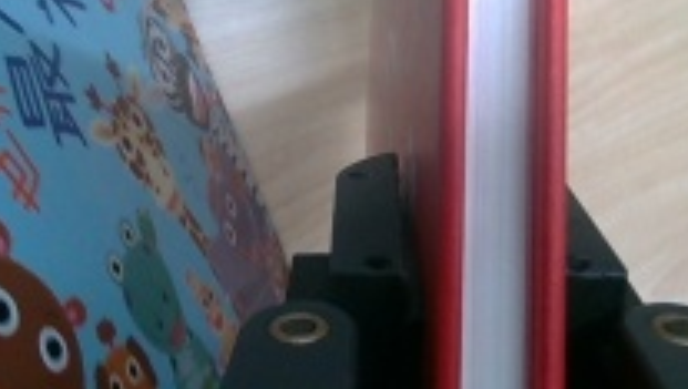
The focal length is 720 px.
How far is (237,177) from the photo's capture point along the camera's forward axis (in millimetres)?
305

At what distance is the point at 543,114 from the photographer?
2.84 inches

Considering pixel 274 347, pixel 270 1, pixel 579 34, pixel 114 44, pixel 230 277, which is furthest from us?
pixel 579 34

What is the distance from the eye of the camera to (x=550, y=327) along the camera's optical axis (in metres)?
0.071

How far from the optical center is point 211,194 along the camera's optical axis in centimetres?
26.9

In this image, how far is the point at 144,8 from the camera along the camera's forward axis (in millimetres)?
268

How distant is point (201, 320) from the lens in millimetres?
221

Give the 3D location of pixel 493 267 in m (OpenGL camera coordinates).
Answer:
(0.015, -0.007, -0.072)

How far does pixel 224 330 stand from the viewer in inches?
9.29

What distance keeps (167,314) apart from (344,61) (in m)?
0.180

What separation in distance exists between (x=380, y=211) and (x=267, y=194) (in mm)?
242

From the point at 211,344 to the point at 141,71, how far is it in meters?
0.094

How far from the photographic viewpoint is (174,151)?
247mm

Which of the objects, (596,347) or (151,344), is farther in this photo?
(151,344)

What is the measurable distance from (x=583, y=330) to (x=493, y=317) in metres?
0.015

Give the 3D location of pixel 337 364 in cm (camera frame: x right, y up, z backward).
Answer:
(-0.1, -1.6, -6.9)

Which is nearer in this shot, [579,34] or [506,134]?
[506,134]

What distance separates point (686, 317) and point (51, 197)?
0.135 m

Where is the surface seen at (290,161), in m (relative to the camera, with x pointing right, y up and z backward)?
(-0.024, 0.015, -0.338)

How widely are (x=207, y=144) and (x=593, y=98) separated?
8.21 inches

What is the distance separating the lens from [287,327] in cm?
7.7

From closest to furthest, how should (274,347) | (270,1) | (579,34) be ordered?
(274,347) → (270,1) → (579,34)

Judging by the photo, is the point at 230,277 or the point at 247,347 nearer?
the point at 247,347
